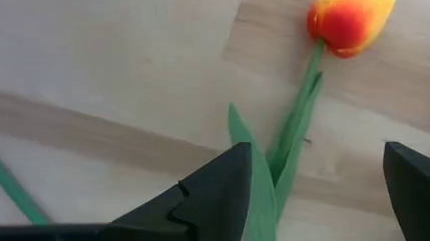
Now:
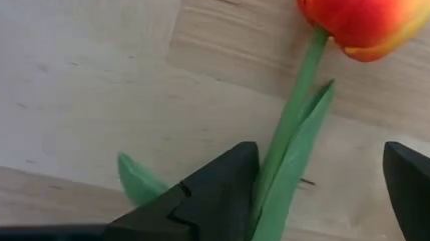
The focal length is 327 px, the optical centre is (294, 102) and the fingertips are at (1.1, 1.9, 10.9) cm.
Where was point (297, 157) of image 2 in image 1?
[302, 125]
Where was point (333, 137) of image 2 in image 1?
[323, 111]
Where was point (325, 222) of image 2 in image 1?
[318, 171]
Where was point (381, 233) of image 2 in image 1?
[356, 180]
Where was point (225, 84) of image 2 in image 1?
[256, 73]
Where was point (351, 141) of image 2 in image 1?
[334, 114]
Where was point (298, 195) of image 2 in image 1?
[301, 150]
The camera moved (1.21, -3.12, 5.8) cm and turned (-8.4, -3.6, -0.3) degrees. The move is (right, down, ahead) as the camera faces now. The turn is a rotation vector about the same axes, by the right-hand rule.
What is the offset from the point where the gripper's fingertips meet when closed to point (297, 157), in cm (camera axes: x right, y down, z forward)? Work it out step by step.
In image 1: (302, 125)
Lens distortion: small
Corrected for the turn = (302, 125) rotated by (8.4, 3.6, 0.3) degrees = (323, 77)
Disparity in y = 77 - 157 = -80 px
Pixels from centre = 77 - 102 = -25 px
Depth = (focal length * move down - pixels from centre * move ahead) / disparity = (327 * (-3.12) - (-25) * 5.8) / (-80) = (-1020.24 - (-145)) / (-80) = -875.24 / (-80) = 10.9 cm
Right of the camera = (x - centre x) * depth / focal length = (297 - 294) * 10.9 / 327 = 0.1 cm
Down from the camera = (y - centre y) * depth / focal length = (157 - 102) * 10.9 / 327 = 1.8 cm
From the fingertips = (right, down, depth) - fingertips = (0.1, 1.8, 10.9) - (1.1, 1.9, 10.9) = (-1.0, -0.1, 0.0) cm
Is that point where the fingertips would close? yes
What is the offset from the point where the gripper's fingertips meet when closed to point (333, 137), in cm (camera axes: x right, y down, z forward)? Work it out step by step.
In image 1: (323, 111)
Lens distortion: small
Corrected for the turn = (323, 111) rotated by (8.4, 3.6, 0.3) degrees = (344, 63)
Disparity in y = 63 - 137 = -74 px
Pixels from centre = 63 - 102 = -39 px
Depth = (focal length * move down - pixels from centre * move ahead) / disparity = (327 * (-3.12) - (-39) * 5.8) / (-74) = (-1020.24 - (-226.2)) / (-74) = -794.04 / (-74) = 10.7 cm
Right of the camera = (x - centre x) * depth / focal length = (333 - 294) * 10.7 / 327 = 1.3 cm
Down from the camera = (y - centre y) * depth / focal length = (137 - 102) * 10.7 / 327 = 1.1 cm
From the fingertips = (right, down, depth) - fingertips = (1.3, 1.1, 10.7) - (1.1, 1.9, 10.9) = (0.2, -0.8, -0.2) cm
Is that point where the fingertips would close? yes
